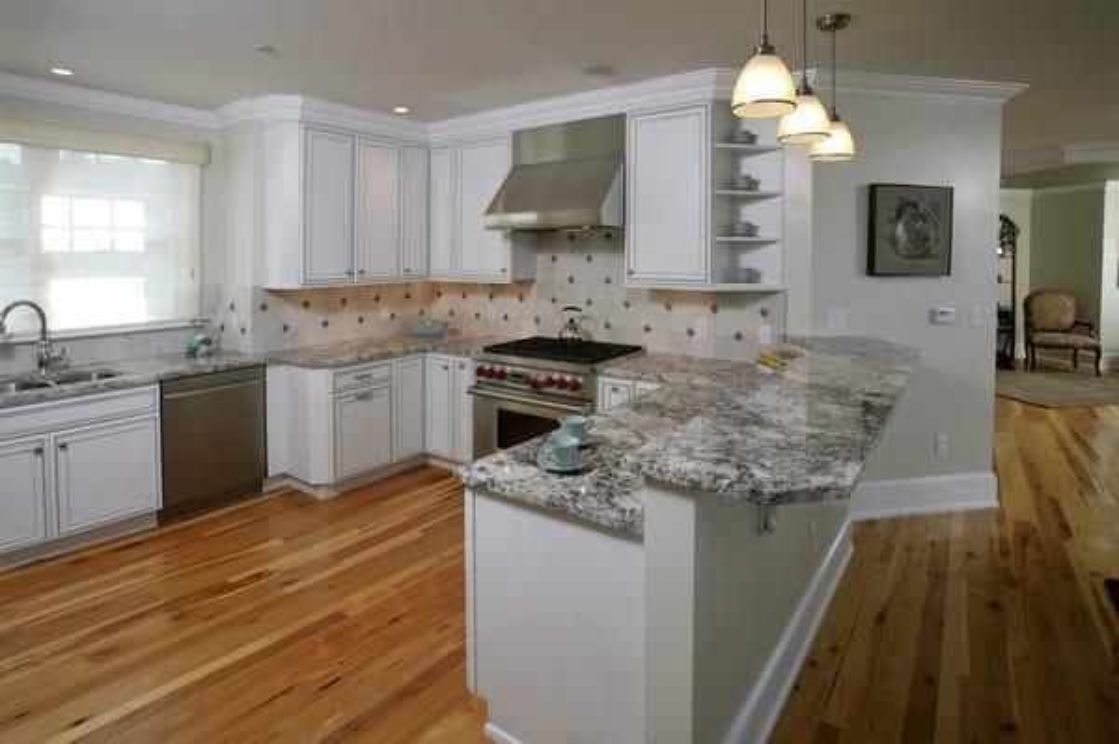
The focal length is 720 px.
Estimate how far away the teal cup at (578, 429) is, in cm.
222.7
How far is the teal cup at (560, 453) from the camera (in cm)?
209.8
